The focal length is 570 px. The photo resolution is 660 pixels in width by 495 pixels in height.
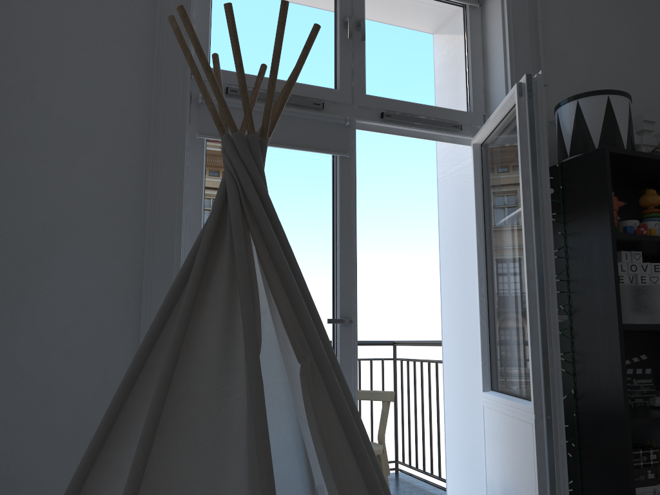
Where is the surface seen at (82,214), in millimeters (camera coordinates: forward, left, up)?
(1682, 729, 112)

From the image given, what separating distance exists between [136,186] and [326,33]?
39.2 inches

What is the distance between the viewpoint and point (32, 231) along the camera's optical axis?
163cm

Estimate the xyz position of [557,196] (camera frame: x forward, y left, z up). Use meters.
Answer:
(2.14, -0.85, 0.21)

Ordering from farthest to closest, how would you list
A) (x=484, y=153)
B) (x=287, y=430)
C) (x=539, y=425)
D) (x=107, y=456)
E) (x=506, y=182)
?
1. (x=484, y=153)
2. (x=506, y=182)
3. (x=539, y=425)
4. (x=287, y=430)
5. (x=107, y=456)

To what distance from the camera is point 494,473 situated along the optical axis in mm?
2058

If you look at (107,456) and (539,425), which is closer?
(107,456)

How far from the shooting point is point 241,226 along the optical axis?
110 cm

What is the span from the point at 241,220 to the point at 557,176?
1480mm

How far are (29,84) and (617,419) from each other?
2.09m

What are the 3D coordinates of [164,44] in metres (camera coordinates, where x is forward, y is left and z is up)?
(1.81, 0.53, 0.66)

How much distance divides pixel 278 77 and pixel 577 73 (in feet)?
4.41

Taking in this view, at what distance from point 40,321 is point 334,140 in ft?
3.82

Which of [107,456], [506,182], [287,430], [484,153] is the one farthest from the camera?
[484,153]

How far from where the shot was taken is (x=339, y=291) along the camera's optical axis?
2079 millimetres

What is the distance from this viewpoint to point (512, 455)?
6.16ft

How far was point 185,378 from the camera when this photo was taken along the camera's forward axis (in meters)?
1.00

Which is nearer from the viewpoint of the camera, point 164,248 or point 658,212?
point 164,248

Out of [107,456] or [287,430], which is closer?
[107,456]

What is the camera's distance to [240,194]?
1.15 m

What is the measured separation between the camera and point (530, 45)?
2.38 metres

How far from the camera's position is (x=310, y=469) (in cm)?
136

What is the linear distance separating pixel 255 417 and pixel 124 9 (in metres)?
1.48
